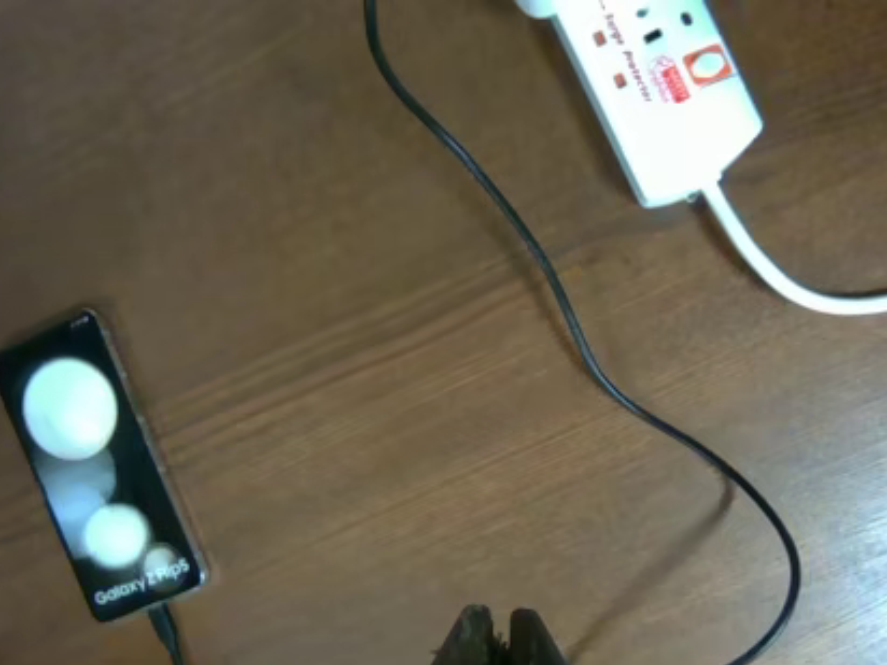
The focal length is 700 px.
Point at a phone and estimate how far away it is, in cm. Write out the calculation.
Position in the image: (61, 373)
Opposite edges: (40, 333), (153, 603)
Size in pixels = √((153 − 40)² + (603 − 333)²) = 293 px
Real size ≈ 16.3 cm
Distance from the camera = focal length × real size ÷ size in pixels = 700 × 16.3 ÷ 293 = 38.9 cm
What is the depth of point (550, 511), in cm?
36.9
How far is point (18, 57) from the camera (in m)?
0.39
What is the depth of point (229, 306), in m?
0.38
